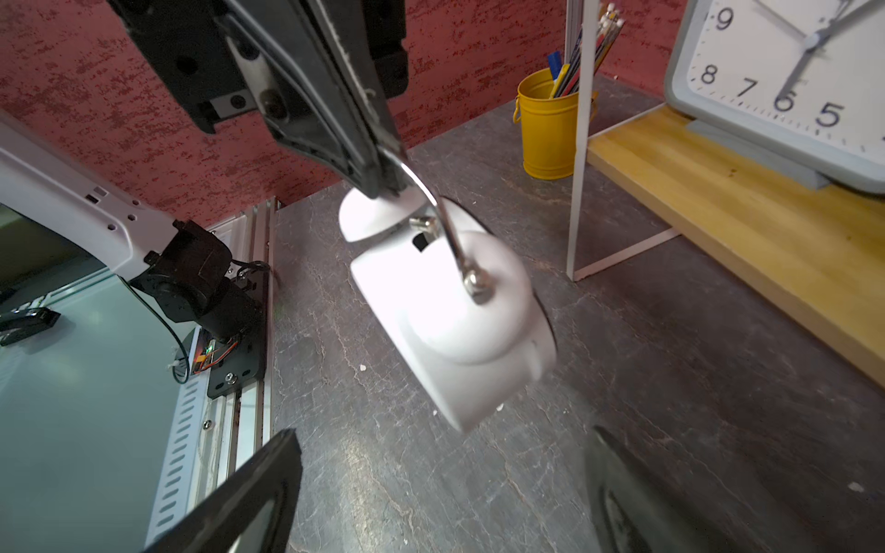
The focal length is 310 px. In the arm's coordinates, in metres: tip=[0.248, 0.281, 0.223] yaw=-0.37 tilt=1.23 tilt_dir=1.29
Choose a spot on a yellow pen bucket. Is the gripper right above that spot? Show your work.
Yellow pen bucket: pixel (548, 118)
Where the gripper would land: (502, 533)
Offset right in the picture ≈ 0.125 m
Offset up in the picture ≈ 0.393 m
Picture right, in the arm's axes = (cos(yaw), sin(yaw)) = (cos(-0.37), sin(-0.37)) = (0.932, -0.362)
Picture up, in the arm's axes = (-sin(yaw), cos(yaw)) = (0.362, 0.932)
Move = offset right × picture right + offset up × picture up = 0.125 × (0.932, -0.362) + 0.393 × (0.362, 0.932) = (0.259, 0.321) m
Goal = tip + move = (0.248, 0.281) + (0.259, 0.321) = (0.507, 0.602) m
Length of the move = √(0.259² + 0.321²) = 0.412 m
Lined up (within 0.02 m)? 0.412 ≥ 0.02, so no
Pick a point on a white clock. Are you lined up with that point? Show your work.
White clock: pixel (775, 70)
Where the gripper would land: (502, 533)
Offset right in the picture ≈ 0.200 m
Offset up in the picture ≈ 0.173 m
Picture right, in the arm's axes = (cos(yaw), sin(yaw)) = (cos(-0.37), sin(-0.37)) = (0.932, -0.362)
Picture up, in the arm's axes = (-sin(yaw), cos(yaw)) = (0.362, 0.932)
Move = offset right × picture right + offset up × picture up = 0.200 × (0.932, -0.362) + 0.173 × (0.362, 0.932) = (0.249, 0.089) m
Goal = tip + move = (0.248, 0.281) + (0.249, 0.089) = (0.497, 0.370) m
Length of the move = √(0.249² + 0.089²) = 0.264 m
Lined up (within 0.02 m)? 0.264 ≥ 0.02, so no
